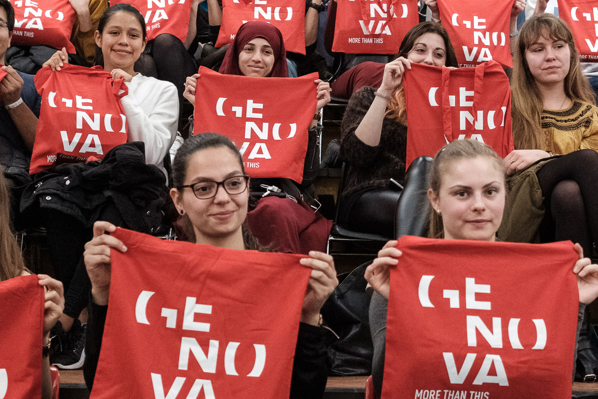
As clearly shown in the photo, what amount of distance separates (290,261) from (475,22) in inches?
132

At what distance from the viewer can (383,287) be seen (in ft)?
8.89

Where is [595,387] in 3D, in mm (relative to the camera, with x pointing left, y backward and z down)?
(-1011, -3026, 640)

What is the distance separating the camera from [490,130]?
13.4 ft

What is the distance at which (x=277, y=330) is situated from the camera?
2651 millimetres

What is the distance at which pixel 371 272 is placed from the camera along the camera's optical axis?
273cm

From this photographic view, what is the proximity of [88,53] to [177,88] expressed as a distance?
1104 mm

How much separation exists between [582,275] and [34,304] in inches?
64.5

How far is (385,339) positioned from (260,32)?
254 centimetres

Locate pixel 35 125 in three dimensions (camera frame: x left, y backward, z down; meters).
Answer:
(1.26, -4.36, -0.36)

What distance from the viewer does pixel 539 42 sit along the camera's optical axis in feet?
13.5

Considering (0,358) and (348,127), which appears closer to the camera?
(0,358)

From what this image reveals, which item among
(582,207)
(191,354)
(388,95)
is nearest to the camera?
(191,354)

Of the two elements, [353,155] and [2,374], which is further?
[353,155]

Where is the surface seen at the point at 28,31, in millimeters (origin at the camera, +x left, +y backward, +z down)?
(1650, -5509, -1026)

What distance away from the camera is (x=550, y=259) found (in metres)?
2.65

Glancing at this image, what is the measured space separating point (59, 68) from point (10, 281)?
192 cm

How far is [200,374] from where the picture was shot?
2632 millimetres

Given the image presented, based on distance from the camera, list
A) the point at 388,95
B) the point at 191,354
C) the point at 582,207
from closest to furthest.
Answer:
the point at 191,354
the point at 582,207
the point at 388,95

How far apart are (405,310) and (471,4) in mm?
3411

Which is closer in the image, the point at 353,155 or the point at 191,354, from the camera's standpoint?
the point at 191,354

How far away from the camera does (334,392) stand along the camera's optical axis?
9.95ft

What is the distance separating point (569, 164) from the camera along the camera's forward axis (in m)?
3.46
